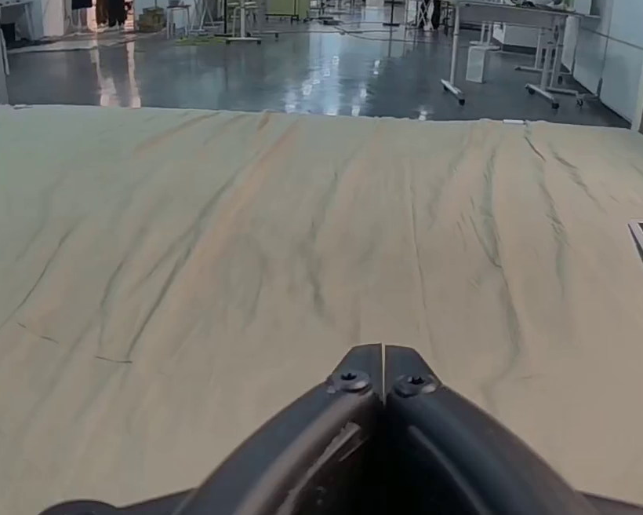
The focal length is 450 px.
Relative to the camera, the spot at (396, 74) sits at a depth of 365 cm.
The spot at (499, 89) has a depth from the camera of 325 cm.
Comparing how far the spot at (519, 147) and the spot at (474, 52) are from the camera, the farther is the spot at (474, 52).
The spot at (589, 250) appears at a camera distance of 50 cm.
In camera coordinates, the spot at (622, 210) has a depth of 58 cm.
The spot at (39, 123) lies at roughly 97 cm from the camera.
